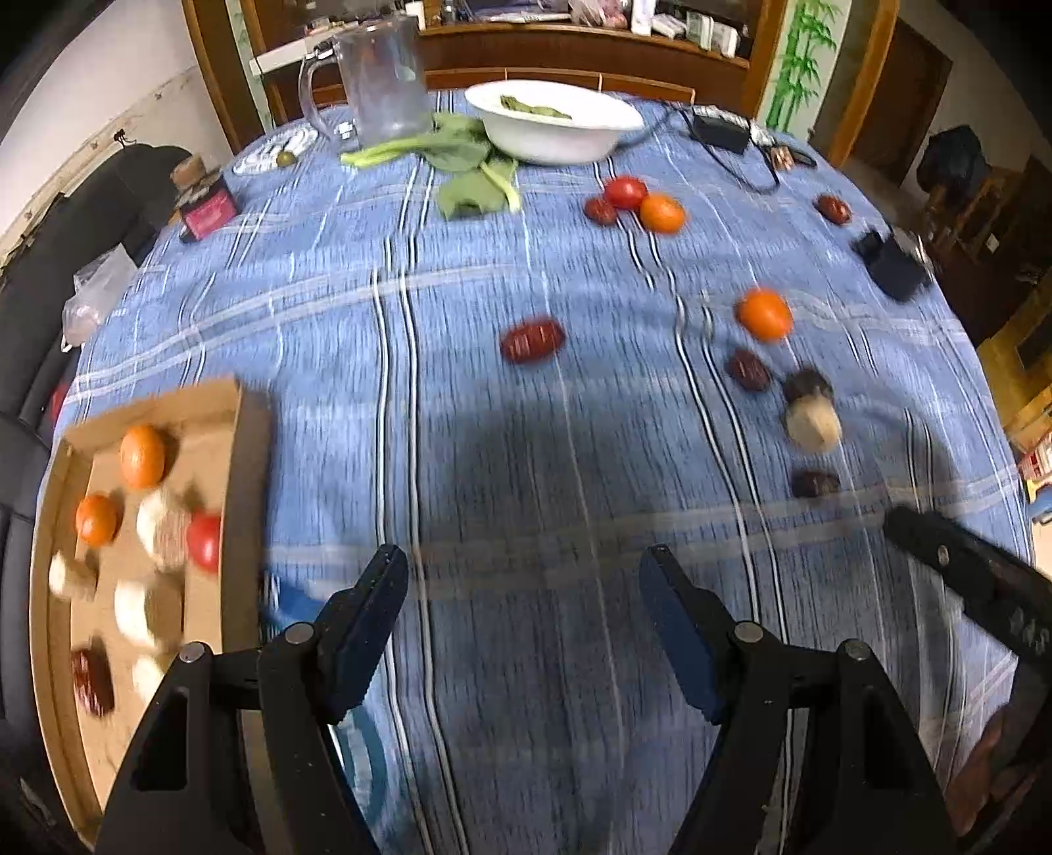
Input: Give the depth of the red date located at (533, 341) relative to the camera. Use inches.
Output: around 7.3 in
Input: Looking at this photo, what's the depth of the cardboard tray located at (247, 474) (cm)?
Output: around 14.8 cm
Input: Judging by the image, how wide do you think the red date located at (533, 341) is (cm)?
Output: around 2.2 cm
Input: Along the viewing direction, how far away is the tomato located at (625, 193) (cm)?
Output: around 24.2 cm
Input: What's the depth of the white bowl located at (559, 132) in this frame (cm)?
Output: around 23.9 cm
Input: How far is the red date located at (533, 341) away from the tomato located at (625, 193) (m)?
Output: around 0.158 m
